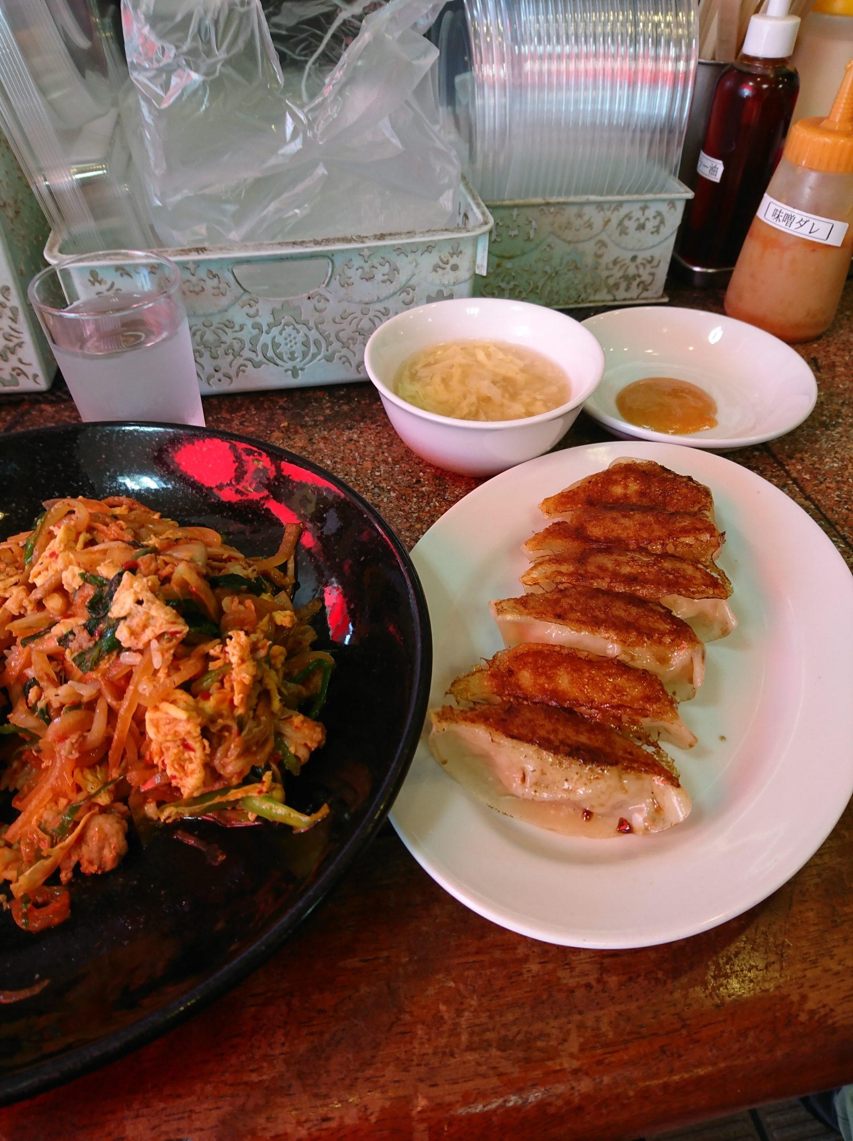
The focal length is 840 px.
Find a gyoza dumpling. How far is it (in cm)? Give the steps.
Pixel: (558, 770)
Opposite edges: (432, 732), (688, 811)
Size in the image = √((688 − 432)² + (811 − 732)²) = 268 px
Physical size ≈ 8.8 cm
Depth = focal length × physical size / size in the image = 840 × 8.8 / 268 = 27.6 cm
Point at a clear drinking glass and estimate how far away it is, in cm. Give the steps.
Pixel: (121, 337)
Opposite edges: (71, 259), (185, 424)
Size in the image = √((185 − 71)² + (424 − 259)²) = 201 px
Physical size ≈ 8.5 cm
Depth = focal length × physical size / size in the image = 840 × 8.5 / 201 = 35.5 cm
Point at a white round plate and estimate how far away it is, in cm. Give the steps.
Pixel: (708, 363)
Opposite edges: (585, 326), (815, 400)
Size in the image = √((815 − 585)² + (400 − 326)²) = 242 px
Physical size ≈ 12.9 cm
Depth = focal length × physical size / size in the image = 840 × 12.9 / 242 = 44.8 cm
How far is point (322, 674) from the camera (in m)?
0.286
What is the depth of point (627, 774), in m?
0.269
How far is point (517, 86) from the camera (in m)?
0.425
